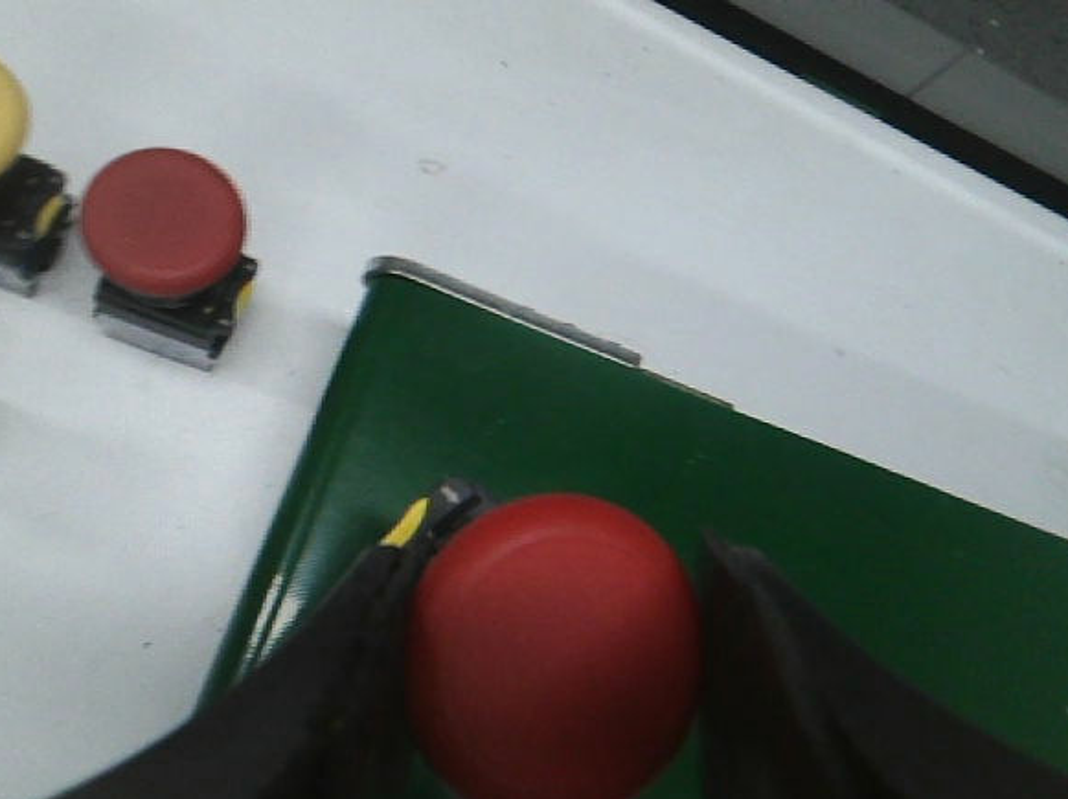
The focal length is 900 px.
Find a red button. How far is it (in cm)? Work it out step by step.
Location: (160, 210)
Edge pixels: (163, 149), (163, 298)
Size in the image = 298 - 149 = 149 px
Actual size ~ 3.9 cm
Distance from the camera = focal length * actual size / size in the image = 900 * 3.9 / 149 = 23.6 cm
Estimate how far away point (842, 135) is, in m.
0.401
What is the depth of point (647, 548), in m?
0.114
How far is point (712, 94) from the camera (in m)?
0.383
